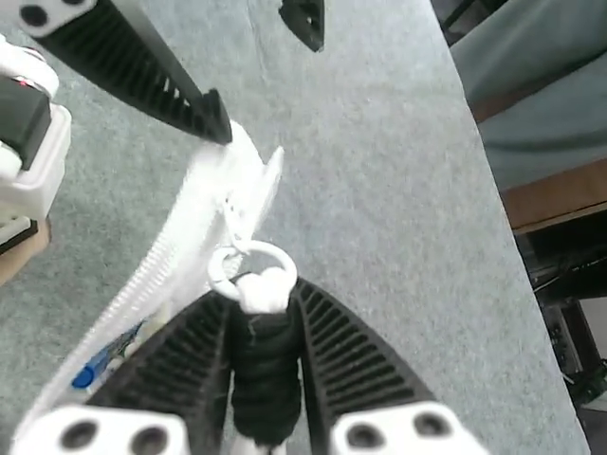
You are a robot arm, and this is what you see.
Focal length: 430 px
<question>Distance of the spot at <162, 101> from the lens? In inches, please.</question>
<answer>5.2 inches</answer>
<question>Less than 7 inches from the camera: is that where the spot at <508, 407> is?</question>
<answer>no</answer>
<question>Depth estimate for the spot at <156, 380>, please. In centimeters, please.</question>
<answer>8.7 centimeters</answer>
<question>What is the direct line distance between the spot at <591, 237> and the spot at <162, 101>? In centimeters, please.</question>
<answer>173.8 centimeters</answer>
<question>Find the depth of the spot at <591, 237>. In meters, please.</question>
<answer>1.505 meters</answer>
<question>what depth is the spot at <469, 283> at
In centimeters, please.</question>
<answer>48.4 centimeters</answer>
